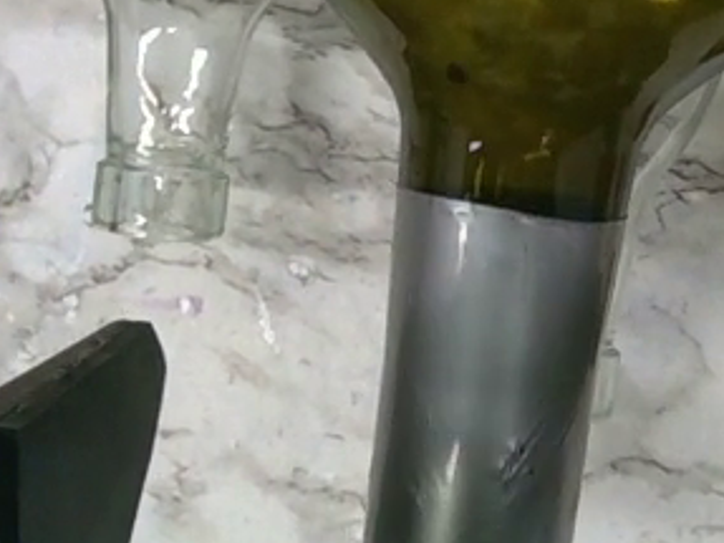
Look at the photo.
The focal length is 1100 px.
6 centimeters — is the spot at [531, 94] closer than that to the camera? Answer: nope
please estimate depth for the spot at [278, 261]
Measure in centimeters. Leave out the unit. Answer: 29.9
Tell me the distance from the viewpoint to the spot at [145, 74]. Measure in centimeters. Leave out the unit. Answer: 29.4
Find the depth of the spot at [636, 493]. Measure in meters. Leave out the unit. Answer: 0.286
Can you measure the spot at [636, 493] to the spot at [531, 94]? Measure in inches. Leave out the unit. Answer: 7.5
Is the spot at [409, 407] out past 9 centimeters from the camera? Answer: yep
